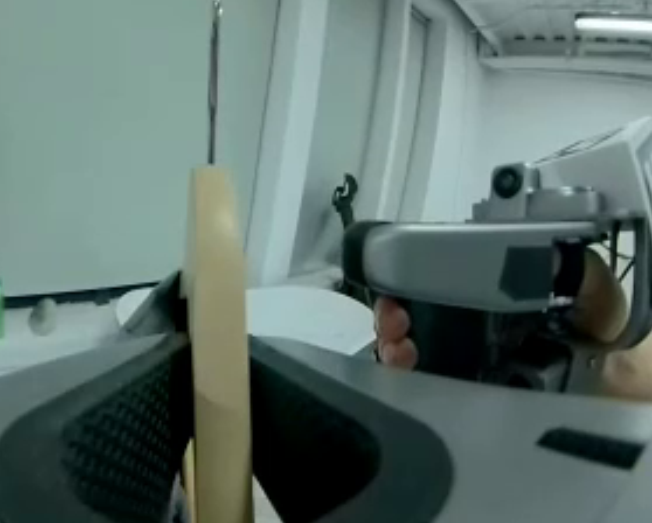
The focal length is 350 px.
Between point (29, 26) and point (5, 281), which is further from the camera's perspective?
point (5, 281)

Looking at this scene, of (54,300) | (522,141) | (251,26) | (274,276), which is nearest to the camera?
(54,300)

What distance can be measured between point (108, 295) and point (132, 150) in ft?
2.238

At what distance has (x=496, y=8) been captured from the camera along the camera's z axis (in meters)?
2.706

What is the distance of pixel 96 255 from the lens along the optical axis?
4.192 feet

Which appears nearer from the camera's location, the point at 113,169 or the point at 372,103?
the point at 113,169

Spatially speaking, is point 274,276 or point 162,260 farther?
point 274,276

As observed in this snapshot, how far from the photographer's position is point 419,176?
314.5 cm

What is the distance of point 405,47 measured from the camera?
7.369 feet

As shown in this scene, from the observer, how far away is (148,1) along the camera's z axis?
1011mm

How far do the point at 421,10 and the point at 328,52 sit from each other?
1272 millimetres

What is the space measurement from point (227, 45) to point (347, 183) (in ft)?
3.509

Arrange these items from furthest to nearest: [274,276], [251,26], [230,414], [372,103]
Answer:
[372,103] > [274,276] > [251,26] > [230,414]

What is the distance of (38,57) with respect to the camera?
0.791m

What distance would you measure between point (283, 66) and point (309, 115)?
290 mm

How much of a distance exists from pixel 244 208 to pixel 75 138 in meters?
0.957

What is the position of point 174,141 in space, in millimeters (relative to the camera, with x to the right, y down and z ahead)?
(-641, -512, 1357)

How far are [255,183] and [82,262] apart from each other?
96.6 centimetres

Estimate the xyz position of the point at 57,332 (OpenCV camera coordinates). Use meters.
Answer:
(-1.032, 0.346, 1.162)

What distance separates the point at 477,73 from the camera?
3.550m

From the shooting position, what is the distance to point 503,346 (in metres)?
0.178

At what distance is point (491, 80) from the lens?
377.4 cm

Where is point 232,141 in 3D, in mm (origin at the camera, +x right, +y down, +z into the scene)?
(-437, -581, 1604)
